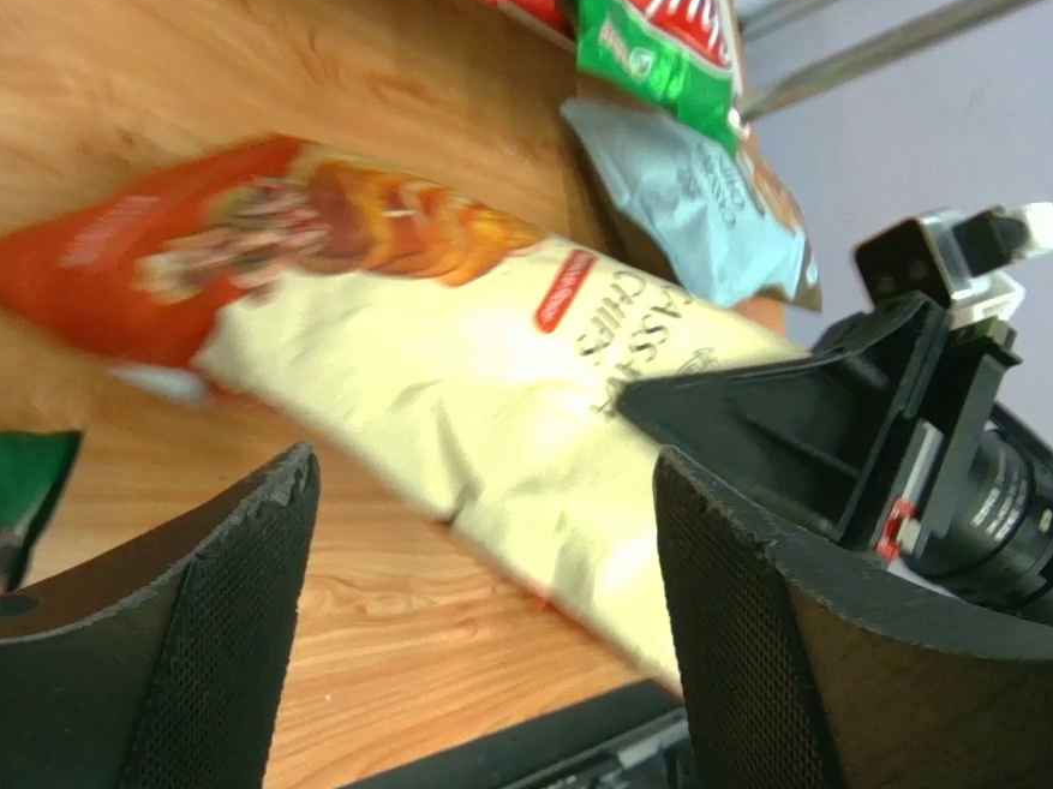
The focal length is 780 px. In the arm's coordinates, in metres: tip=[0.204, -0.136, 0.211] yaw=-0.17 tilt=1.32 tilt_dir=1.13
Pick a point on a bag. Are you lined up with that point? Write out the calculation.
Bag: at (288, 274)
Going straight down, the gripper lands at: (80, 538)
Error right in the picture ≈ 0.010 m
Error up in the picture ≈ 0.075 m
Picture right, in the arm's axes = (cos(yaw), sin(yaw)) = (cos(-0.17), sin(-0.17)) = (0.986, -0.169)
Picture up, in the arm's axes = (-sin(yaw), cos(yaw)) = (0.169, 0.986)
Move = error right × picture right + error up × picture up = 0.010 × (0.986, -0.169) + 0.075 × (0.169, 0.986) = (0.023, 0.072) m
Target = tip + move = (0.204, -0.136) + (0.023, 0.072) = (0.227, -0.064) m
Length of the move = √(0.023² + 0.072²) = 0.076 m
Lined up (within 0.02 m)? 0.076 ≥ 0.02, so no
